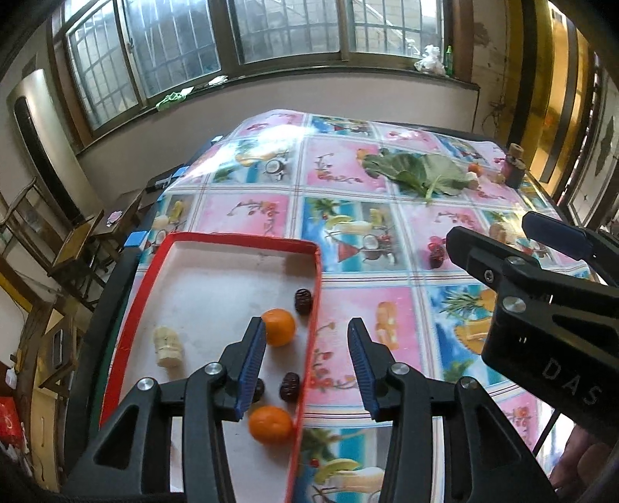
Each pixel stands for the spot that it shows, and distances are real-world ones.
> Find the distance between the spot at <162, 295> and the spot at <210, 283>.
0.066 m.
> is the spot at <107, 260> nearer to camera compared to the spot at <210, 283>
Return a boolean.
False
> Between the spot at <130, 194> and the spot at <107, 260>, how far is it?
0.691 m.
